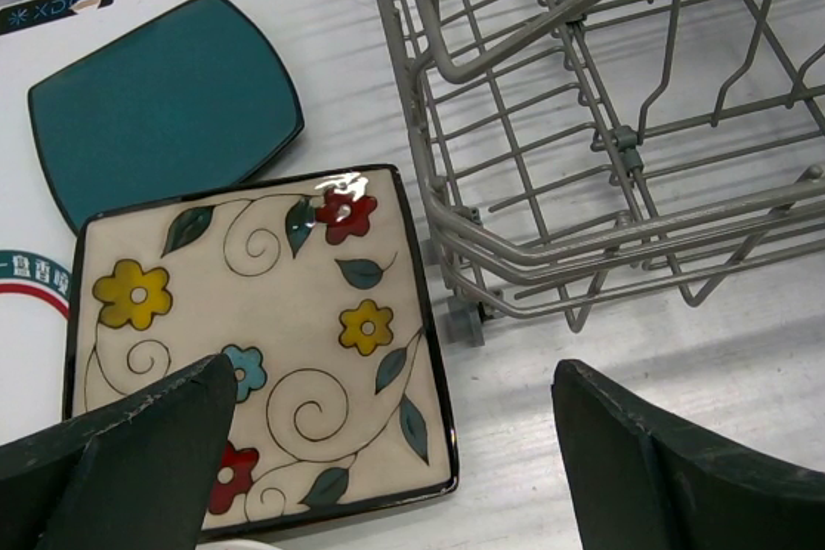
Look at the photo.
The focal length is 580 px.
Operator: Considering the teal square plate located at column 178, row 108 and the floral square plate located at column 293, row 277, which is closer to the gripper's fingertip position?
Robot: floral square plate
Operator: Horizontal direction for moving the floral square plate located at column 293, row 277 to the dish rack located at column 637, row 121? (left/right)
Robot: right
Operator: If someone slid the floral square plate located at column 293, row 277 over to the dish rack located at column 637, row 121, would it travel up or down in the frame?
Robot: up
